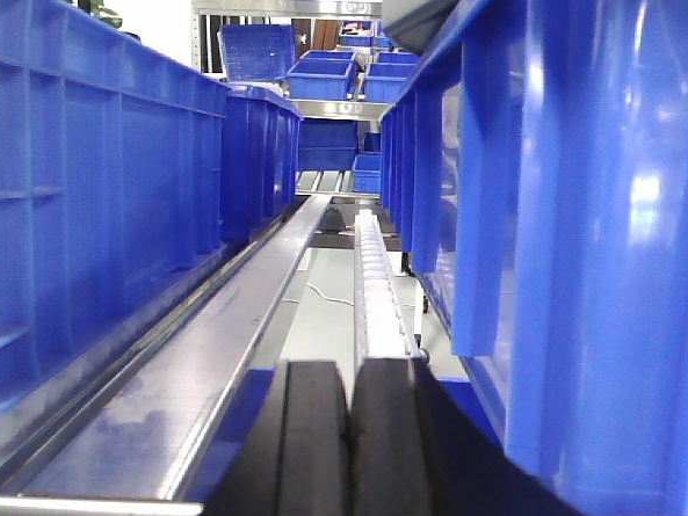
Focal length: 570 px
### Camera-to-bin at (601, 213) range? Round it. Don't use digits.
fifteen centimetres

### camera to the surface at (545, 87) longer than camera to the surface at (216, 254)? True or false?
false

### How far away does the surface at (599, 387) sit from the point where this was shot? Round it. Don't use digits.
sixteen centimetres

